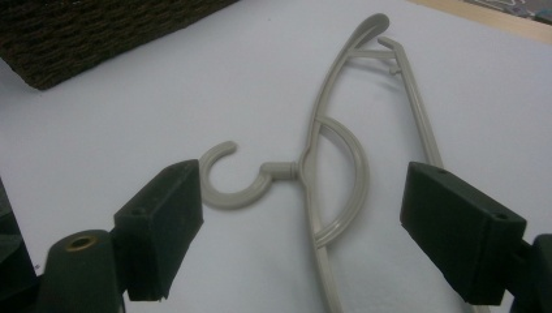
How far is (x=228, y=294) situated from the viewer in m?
0.173

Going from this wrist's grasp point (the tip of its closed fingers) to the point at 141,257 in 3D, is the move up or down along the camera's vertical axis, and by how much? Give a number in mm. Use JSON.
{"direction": "down", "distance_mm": 18}

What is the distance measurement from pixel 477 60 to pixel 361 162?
0.659 ft

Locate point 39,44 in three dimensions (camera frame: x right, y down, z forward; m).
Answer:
(-0.242, -0.114, 0.288)

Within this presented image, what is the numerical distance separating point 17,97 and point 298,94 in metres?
0.306

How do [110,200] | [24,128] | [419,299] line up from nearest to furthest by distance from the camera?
1. [419,299]
2. [110,200]
3. [24,128]

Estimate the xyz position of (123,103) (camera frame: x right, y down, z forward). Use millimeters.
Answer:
(-158, -55, 292)

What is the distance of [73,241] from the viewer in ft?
0.207

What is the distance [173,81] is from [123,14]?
10.5cm

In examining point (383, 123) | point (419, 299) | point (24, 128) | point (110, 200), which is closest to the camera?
point (419, 299)

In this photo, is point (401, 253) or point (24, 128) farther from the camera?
point (24, 128)

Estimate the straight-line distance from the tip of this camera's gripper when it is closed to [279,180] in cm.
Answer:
11.1

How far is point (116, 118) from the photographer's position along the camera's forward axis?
0.913 ft

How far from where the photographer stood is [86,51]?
0.319 m

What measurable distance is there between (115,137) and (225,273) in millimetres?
170

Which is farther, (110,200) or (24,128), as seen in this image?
(24,128)

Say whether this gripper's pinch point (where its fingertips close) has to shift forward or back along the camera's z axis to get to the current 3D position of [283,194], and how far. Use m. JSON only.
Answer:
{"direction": "forward", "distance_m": 0.103}

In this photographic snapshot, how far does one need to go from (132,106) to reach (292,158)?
177 mm

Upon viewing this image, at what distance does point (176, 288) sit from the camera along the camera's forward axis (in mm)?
177

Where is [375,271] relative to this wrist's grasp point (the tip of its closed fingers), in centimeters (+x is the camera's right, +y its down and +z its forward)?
(5.4, 6.6, 6.4)

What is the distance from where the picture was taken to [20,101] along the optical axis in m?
0.303

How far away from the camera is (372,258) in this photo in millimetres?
182

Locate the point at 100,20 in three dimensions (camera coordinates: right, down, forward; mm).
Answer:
(-195, -152, 313)

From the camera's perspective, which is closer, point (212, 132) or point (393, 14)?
point (212, 132)

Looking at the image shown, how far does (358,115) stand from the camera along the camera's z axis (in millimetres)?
263

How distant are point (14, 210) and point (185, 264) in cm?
14.9

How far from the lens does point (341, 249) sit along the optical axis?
18.6cm
